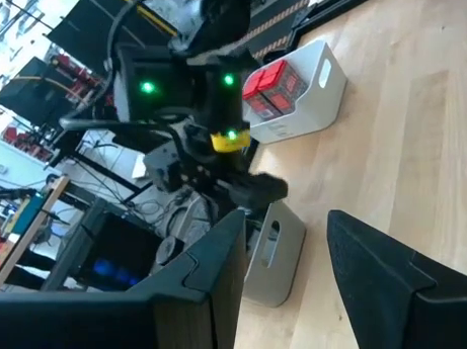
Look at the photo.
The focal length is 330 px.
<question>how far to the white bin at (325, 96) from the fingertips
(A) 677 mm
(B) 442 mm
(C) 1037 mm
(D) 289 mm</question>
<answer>B</answer>
